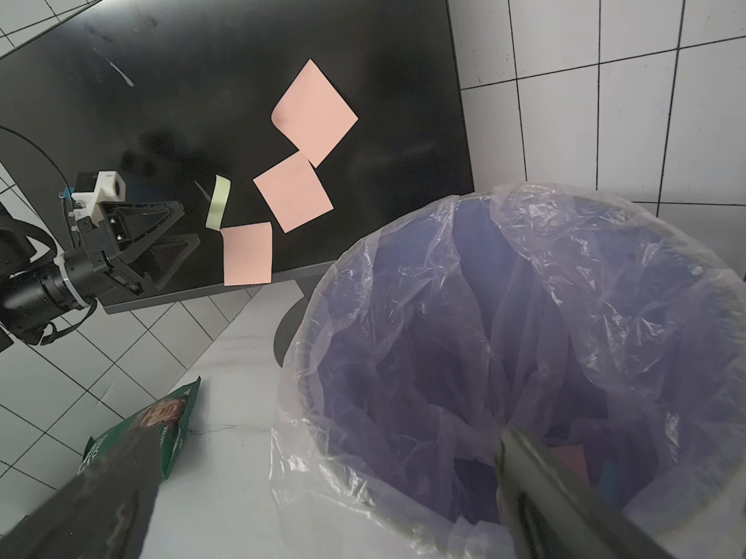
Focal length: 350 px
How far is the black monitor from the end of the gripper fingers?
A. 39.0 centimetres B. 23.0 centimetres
A
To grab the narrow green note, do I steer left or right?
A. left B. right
A
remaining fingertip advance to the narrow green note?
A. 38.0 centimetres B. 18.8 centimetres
A
